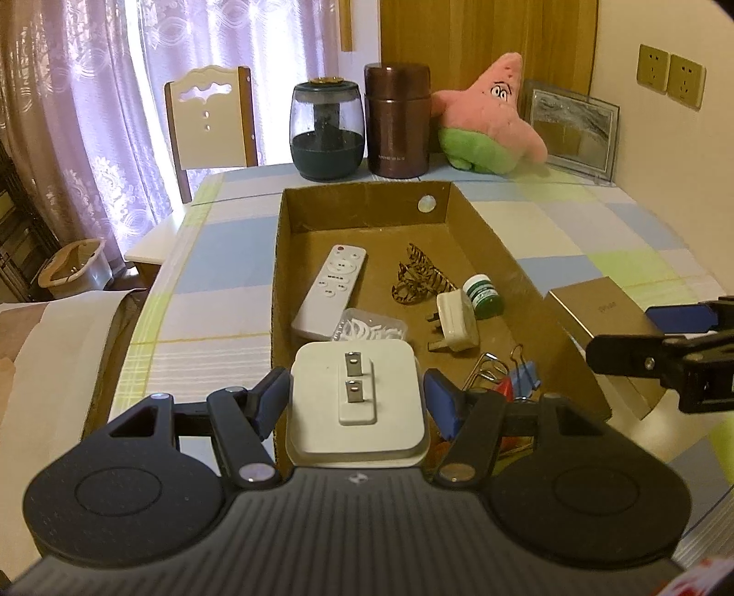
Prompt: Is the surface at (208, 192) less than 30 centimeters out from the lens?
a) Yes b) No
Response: b)

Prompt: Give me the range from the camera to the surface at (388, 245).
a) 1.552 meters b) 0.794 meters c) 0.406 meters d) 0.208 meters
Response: c)

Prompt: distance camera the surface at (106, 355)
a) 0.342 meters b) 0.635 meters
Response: b)

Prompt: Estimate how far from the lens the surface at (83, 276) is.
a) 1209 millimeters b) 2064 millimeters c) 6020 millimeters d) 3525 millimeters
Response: a)

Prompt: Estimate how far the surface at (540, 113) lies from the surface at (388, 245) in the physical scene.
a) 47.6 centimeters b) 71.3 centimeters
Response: a)

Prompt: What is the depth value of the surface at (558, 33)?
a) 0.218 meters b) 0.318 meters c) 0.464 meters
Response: c)

